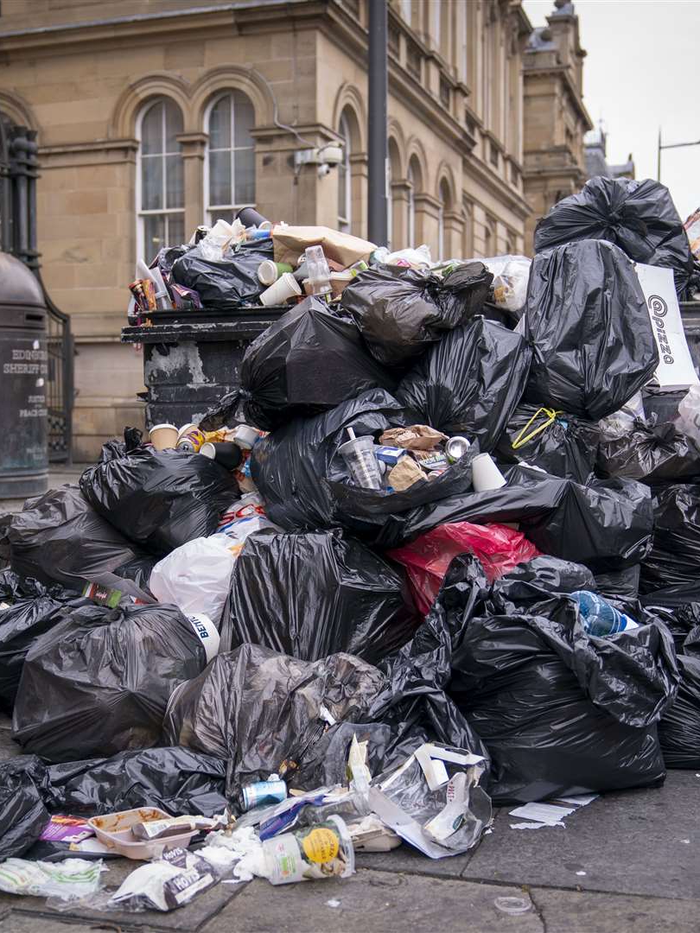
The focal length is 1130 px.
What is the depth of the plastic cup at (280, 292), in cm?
536.3
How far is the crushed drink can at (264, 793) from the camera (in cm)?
293.2
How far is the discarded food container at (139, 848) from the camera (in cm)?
274.0
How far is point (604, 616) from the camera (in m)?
3.229
